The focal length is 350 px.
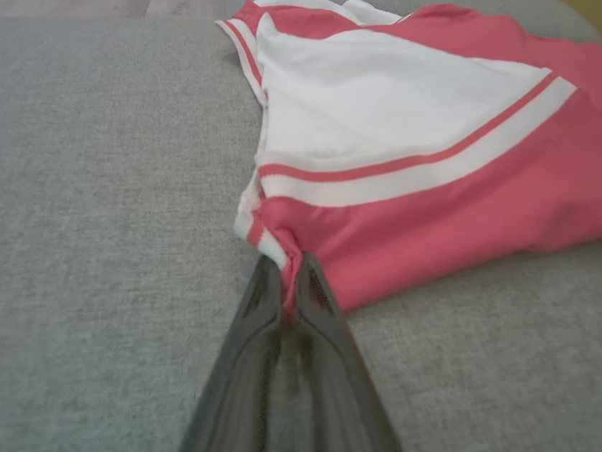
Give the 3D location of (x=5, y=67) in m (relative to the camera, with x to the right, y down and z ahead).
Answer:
(-0.141, -0.076, 0.158)

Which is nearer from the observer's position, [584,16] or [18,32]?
[18,32]

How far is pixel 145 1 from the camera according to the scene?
3.998ft

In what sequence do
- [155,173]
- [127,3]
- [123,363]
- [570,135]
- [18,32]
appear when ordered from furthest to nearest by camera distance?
[127,3] > [18,32] > [570,135] > [155,173] > [123,363]

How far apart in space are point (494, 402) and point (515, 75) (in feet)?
0.476

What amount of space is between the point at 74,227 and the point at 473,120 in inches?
5.85

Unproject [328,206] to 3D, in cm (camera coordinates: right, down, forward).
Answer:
(0.8, -0.6, 10.8)

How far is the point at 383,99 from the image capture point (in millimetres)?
149

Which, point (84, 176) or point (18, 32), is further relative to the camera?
point (18, 32)

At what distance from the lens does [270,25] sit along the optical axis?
0.185 m

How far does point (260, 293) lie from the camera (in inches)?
3.50

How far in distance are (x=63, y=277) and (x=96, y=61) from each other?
131 mm

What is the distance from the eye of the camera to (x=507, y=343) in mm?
97

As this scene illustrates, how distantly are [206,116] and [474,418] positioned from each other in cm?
13.8

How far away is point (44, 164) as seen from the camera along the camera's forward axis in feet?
0.379

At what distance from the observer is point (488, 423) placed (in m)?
0.083

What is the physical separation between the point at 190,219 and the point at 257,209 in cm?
2.1

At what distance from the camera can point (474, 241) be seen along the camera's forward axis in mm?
109

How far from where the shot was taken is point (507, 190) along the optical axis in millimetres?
125

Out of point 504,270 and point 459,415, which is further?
point 504,270

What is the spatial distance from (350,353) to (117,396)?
2.06 inches

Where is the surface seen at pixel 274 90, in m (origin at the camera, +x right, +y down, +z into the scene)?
(-0.011, -0.057, 0.147)

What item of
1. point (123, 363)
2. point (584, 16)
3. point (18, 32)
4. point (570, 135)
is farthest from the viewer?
point (584, 16)
